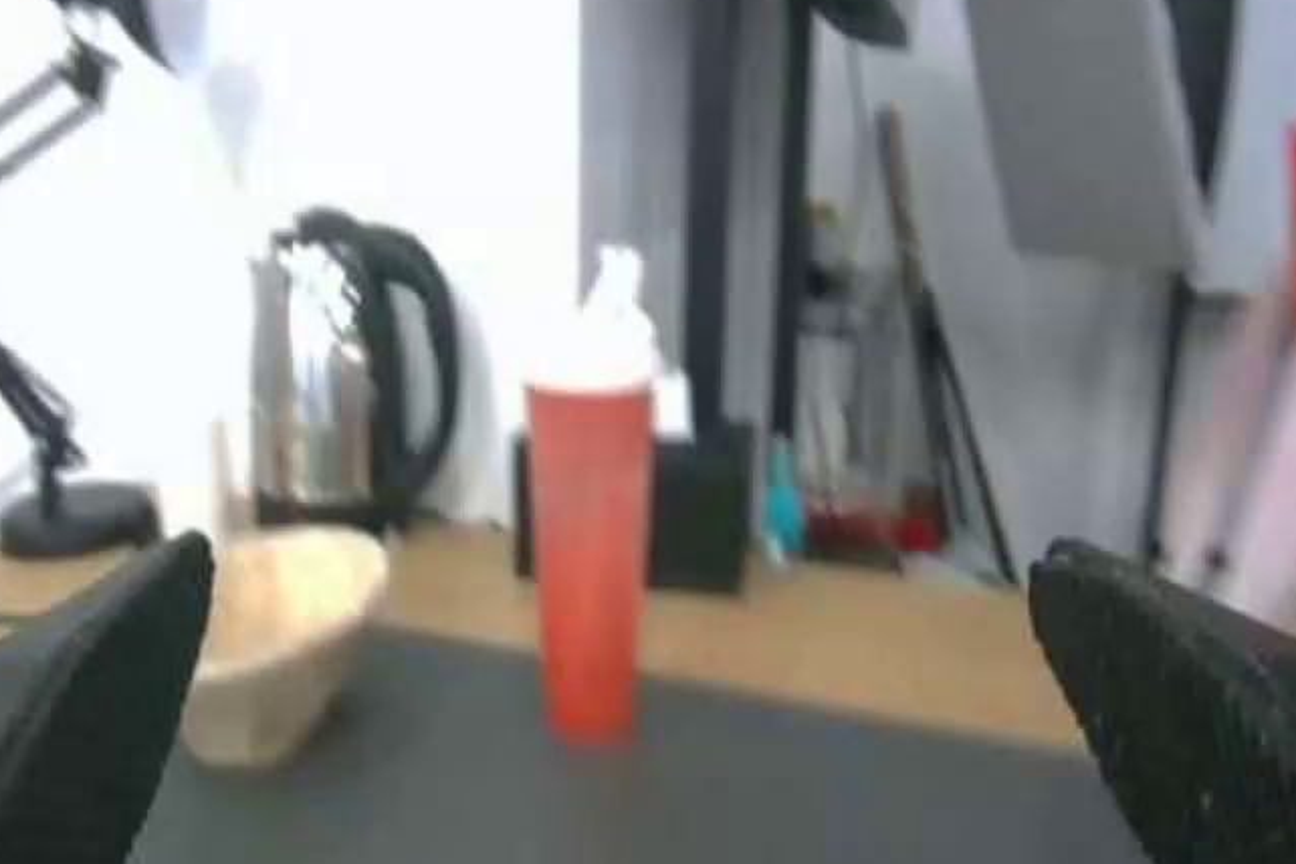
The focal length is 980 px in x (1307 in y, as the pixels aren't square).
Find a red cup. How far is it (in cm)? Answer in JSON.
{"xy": [592, 439], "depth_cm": 55.4}
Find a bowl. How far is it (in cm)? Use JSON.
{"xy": [295, 590], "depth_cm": 70.3}
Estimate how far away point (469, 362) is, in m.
0.98
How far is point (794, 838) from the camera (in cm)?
52.1
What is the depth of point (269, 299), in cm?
90.1
